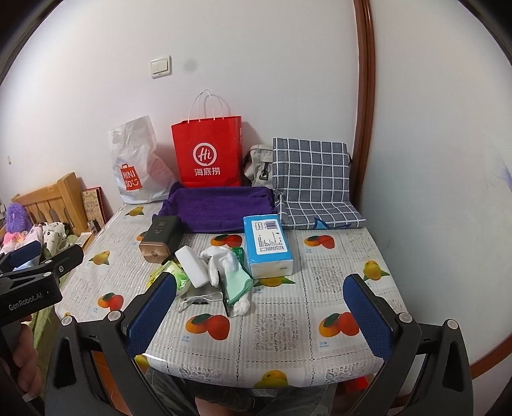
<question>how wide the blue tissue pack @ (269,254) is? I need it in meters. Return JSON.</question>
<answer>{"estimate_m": 0.089}</answer>
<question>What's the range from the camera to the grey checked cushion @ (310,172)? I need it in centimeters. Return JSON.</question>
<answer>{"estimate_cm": 62.5}</answer>
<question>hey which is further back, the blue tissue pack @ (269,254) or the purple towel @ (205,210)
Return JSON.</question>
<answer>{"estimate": "purple towel"}</answer>
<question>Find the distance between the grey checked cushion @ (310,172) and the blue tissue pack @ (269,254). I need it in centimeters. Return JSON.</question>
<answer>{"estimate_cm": 35.2}</answer>
